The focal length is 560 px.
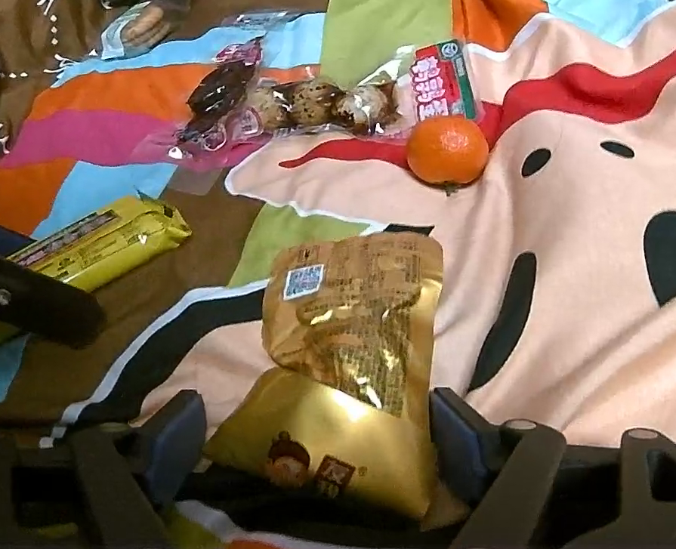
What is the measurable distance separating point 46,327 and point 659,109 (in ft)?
0.823

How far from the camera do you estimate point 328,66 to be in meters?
0.309

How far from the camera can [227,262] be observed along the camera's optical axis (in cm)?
20.7

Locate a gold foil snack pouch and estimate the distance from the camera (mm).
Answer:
(356, 346), 161 mm

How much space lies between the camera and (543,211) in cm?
18.3

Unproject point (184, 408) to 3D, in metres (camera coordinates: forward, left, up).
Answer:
(0.110, 0.031, -0.028)

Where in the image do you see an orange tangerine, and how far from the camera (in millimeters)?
(447, 150), 234 millimeters

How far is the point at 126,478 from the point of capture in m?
0.074

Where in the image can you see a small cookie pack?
(141, 29)

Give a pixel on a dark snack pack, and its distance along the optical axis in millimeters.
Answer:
[220,97], 296 millimeters

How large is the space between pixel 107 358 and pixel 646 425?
0.166m

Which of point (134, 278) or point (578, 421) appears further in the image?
point (134, 278)

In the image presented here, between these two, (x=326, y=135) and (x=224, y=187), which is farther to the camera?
(x=326, y=135)

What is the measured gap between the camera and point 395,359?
0.520 feet

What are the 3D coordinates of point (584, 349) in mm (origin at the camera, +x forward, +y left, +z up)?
(146, -69, -21)

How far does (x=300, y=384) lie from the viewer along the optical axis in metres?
0.146

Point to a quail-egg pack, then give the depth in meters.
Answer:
(364,97), 0.283 meters

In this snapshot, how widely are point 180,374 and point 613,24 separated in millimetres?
302

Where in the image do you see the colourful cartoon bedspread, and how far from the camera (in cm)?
[651, 165], 18.1 cm

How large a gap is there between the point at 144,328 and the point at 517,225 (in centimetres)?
13.8

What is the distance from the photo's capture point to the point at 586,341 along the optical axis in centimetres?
14.7

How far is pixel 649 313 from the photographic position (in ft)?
0.457

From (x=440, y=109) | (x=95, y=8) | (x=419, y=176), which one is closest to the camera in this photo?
(x=419, y=176)
